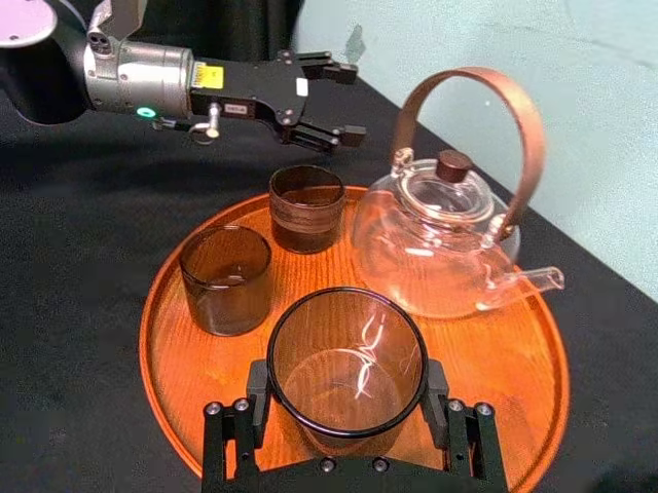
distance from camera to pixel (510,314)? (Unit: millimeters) 356 mm
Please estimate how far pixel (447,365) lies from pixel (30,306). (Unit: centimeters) 33.5 cm
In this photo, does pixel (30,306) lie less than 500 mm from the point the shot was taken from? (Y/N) Y
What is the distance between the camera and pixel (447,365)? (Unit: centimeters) 31.4 cm
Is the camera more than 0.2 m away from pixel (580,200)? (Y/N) Y
